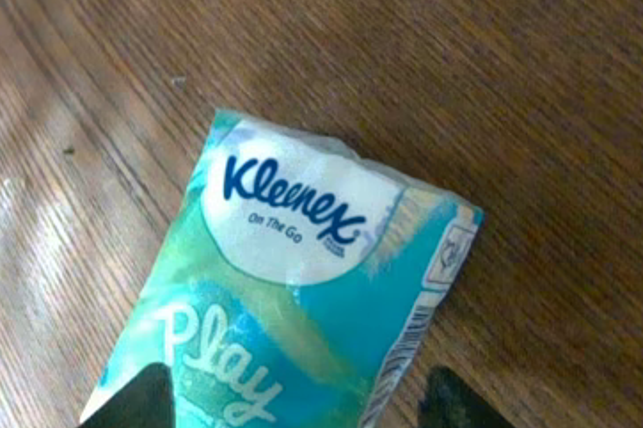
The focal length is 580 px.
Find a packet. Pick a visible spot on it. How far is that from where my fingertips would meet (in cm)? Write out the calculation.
Where the fingertips would meet: at (293, 394), depth: about 9.5 cm
Packet: at (313, 253), depth: about 10.3 cm
Ahead = object depth - fingertip depth = 10.3 - 9.5 = 0.8 cm
Right of the fingertips: about 0.3 cm
Down from the fingertips: about -2.2 cm
Distance = sqrt(ahead^2 + right^2 + down^2) = sqrt(0.8^2 + 0.3^2 + (-2.2)^2) = 2.4 cm
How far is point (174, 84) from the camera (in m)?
0.155
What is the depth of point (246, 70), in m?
0.146
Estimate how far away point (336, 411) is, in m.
0.100
